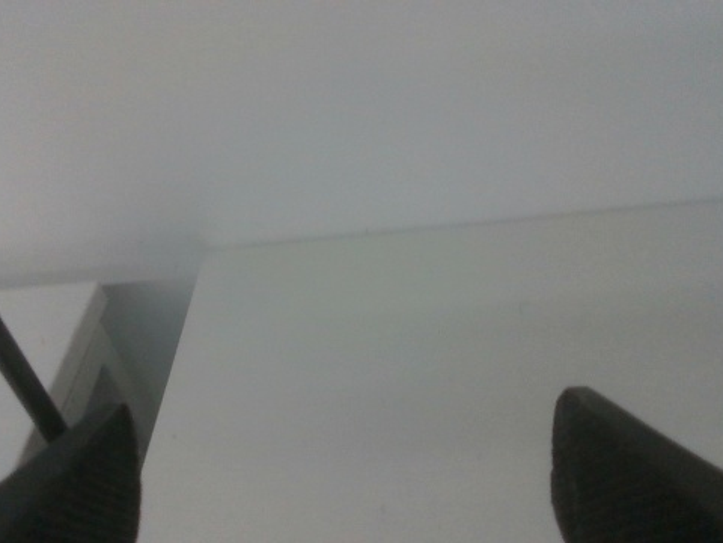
The front-to-back separation from the point at (201, 456) back to the point at (161, 175) is 5.3 inches.
From the viewpoint of this photo, the point at (71, 193) is 24.9 inches away.
The point at (249, 208) is at a depth of 25.5 inches.
The point at (645, 346) is at a depth of 20.2 inches.
The point at (601, 55) has a depth from the camera of 22.1 inches.
The distance from the camera to the point at (680, 124) is 23.7 inches.
